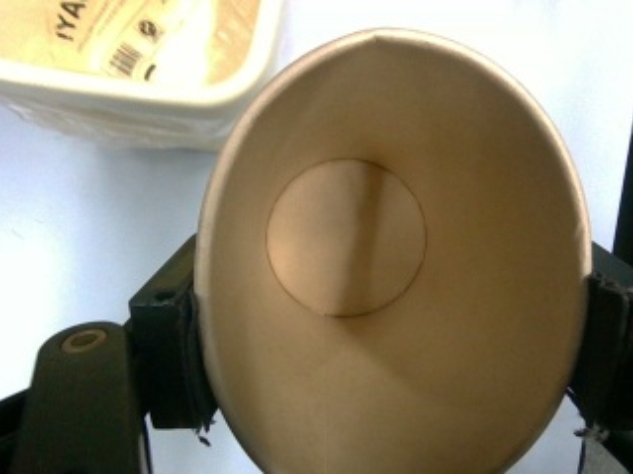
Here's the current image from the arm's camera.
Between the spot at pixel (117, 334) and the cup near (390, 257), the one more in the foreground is the spot at pixel (117, 334).
